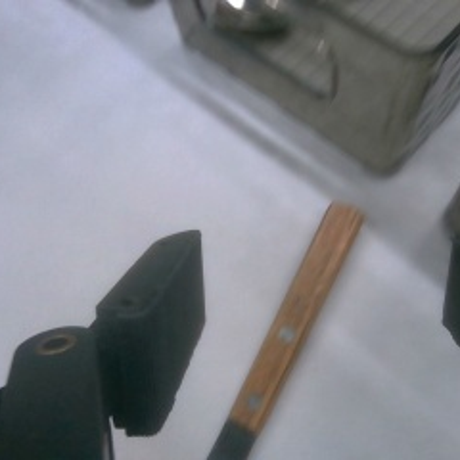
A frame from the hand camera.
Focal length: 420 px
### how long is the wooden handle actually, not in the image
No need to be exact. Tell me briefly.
Somewhere around 10 centimetres.

